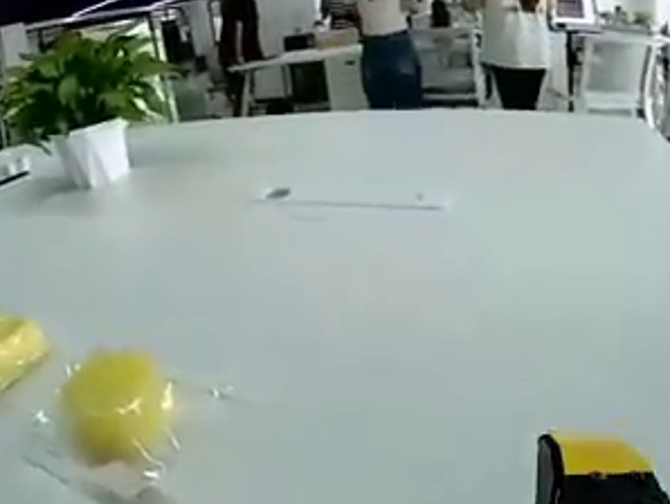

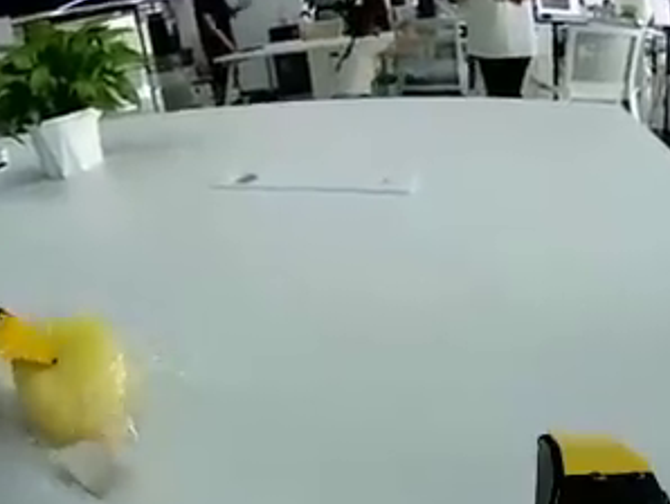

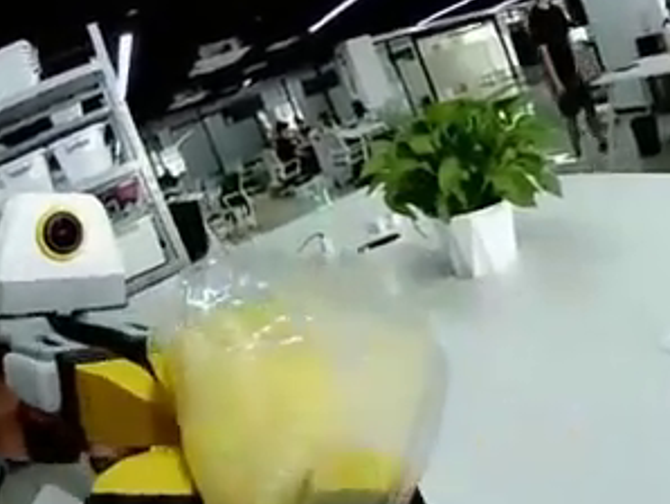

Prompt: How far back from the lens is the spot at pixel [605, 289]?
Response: 25.0in

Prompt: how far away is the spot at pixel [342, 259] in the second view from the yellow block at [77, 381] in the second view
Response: 10.6in

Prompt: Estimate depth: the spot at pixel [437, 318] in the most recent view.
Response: 30.2in

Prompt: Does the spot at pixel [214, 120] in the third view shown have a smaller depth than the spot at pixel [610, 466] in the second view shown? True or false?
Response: False

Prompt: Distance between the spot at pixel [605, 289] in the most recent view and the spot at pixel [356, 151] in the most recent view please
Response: 213.3in

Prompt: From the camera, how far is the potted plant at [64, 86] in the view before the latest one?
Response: 29.7in

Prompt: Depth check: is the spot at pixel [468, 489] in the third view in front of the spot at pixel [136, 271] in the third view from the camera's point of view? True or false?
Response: True

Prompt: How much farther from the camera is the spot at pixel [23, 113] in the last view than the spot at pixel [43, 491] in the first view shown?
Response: 73.0in

